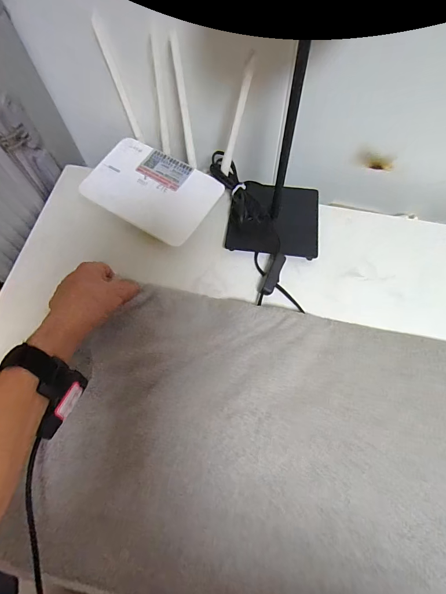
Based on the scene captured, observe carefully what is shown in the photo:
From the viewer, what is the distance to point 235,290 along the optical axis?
0.467 m

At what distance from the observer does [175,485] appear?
0.366 meters

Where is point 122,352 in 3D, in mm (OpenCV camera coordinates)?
(-122, 67, 417)

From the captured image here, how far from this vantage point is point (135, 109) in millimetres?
503

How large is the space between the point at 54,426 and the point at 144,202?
12.30 inches

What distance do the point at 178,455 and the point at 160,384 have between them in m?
0.081

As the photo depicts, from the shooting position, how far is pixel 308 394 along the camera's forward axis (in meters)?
0.397

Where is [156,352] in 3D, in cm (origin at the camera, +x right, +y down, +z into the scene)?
(-8.1, 6.8, 41.9)

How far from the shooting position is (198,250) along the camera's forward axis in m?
0.482

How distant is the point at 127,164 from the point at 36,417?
0.385 metres

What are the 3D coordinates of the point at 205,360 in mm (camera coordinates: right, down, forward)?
(-21, 77, 415)

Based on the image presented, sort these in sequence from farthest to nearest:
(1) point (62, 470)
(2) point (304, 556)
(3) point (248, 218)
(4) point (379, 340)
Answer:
(3) point (248, 218)
(4) point (379, 340)
(1) point (62, 470)
(2) point (304, 556)

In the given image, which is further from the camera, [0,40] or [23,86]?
[23,86]

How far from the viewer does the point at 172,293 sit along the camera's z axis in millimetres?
454

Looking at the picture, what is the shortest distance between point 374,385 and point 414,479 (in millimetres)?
101

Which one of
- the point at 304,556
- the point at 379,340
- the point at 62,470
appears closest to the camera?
the point at 304,556

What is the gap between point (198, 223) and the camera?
492mm

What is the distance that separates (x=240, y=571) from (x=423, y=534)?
7.35 inches

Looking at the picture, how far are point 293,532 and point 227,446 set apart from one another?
104 mm

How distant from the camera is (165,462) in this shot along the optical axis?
375 mm

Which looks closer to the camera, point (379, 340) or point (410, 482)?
point (410, 482)

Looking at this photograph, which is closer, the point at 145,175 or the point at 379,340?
the point at 379,340

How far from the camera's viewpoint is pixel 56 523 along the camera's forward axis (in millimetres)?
353
